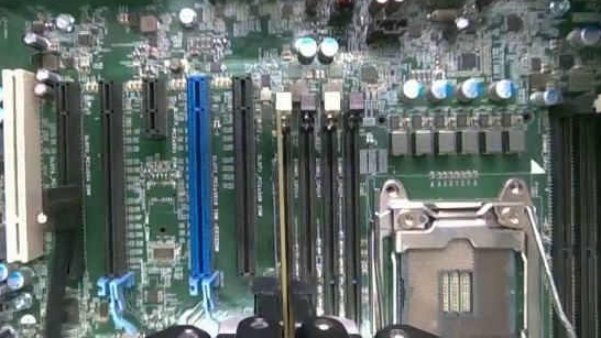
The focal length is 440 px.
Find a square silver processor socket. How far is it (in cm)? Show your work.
Position in the image: (457, 274)
Opposite edges: (371, 277), (540, 275)
Apparent span = √((540 - 371)² + (277 - 275)²) = 169 px
Real span ≈ 7.7 cm
Depth = focal length · real span / apparent span = 440 · 7.7 / 169 = 20.0 cm
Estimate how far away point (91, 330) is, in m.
0.21
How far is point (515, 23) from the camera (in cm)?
19.8
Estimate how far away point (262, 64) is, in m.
0.20
